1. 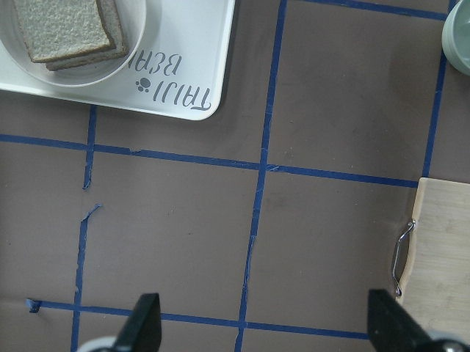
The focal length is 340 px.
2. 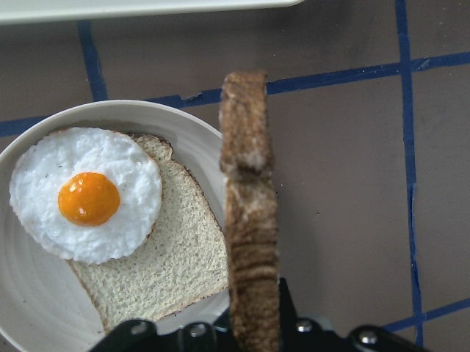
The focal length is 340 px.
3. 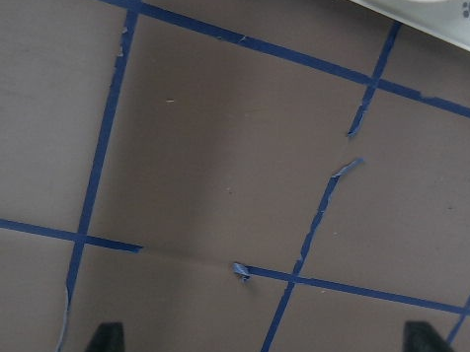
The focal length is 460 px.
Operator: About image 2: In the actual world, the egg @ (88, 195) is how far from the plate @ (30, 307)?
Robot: Approximately 0.10 metres.
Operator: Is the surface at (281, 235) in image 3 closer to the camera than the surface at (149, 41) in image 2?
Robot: No.
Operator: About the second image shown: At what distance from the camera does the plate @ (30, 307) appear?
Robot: Approximately 0.23 metres.
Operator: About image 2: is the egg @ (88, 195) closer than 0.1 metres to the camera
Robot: No.
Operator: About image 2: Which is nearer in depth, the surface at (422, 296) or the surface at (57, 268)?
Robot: The surface at (57, 268).
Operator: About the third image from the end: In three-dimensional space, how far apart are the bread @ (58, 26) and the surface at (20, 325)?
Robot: Approximately 0.43 metres.
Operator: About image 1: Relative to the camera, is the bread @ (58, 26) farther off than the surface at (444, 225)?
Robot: No.
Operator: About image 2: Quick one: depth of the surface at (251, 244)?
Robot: Approximately 0.10 metres.
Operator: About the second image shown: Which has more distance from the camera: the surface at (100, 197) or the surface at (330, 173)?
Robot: The surface at (330, 173).
